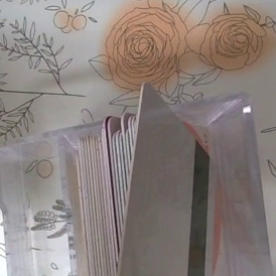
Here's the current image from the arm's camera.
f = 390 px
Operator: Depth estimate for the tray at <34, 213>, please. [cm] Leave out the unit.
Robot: 19.8
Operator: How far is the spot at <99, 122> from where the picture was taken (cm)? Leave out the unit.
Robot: 19.3
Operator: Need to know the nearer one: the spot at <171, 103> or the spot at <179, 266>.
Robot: spot at <179, 266>
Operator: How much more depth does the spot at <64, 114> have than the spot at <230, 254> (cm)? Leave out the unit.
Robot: 3.1
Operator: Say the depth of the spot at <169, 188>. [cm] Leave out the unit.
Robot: 11.8
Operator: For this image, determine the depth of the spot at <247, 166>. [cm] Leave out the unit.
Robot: 17.1
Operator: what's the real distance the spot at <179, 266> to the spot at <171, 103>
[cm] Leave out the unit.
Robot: 8.6
